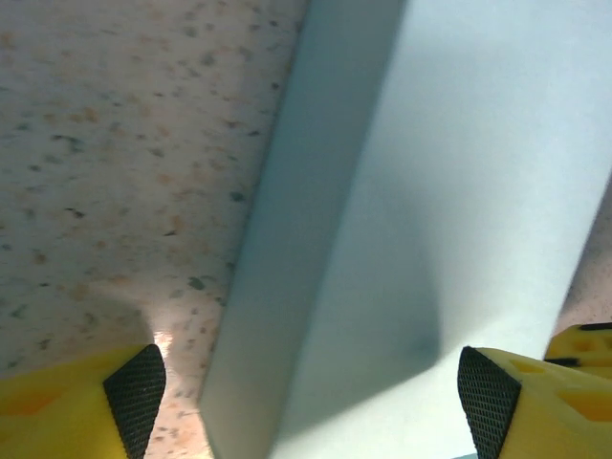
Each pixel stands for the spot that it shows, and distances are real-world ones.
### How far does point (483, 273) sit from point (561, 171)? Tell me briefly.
approx 3.9 cm

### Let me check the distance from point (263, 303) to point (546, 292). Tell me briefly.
roughly 9.2 cm

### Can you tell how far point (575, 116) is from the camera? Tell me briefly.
Around 10.4 cm.

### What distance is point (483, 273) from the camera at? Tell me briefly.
About 10.0 cm.

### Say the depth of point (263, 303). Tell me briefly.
Roughly 9.2 cm from the viewpoint.

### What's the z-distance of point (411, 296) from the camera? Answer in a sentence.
The camera is 8.9 cm from point (411, 296).

